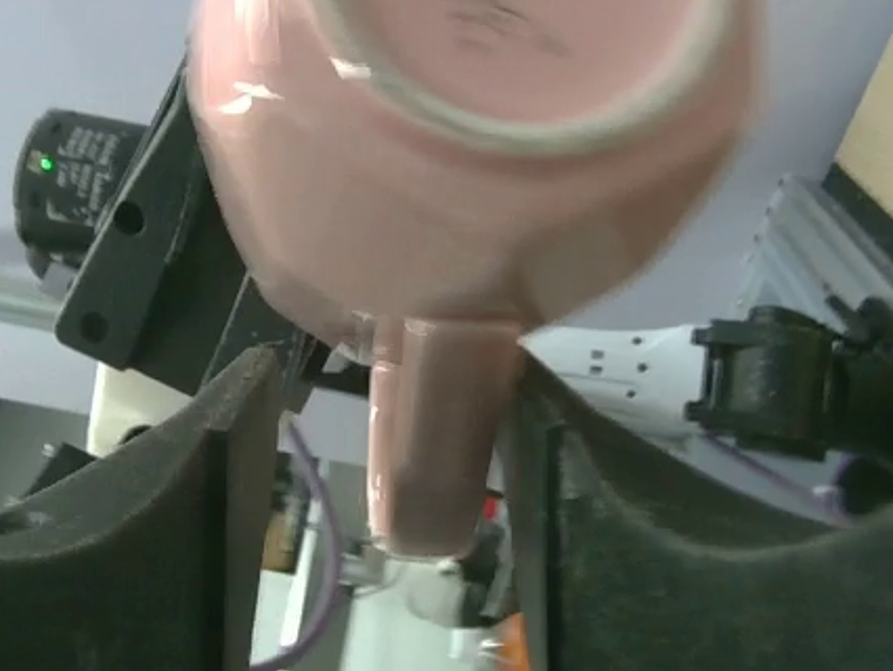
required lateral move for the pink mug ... Right.
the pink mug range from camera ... 9.6 cm.
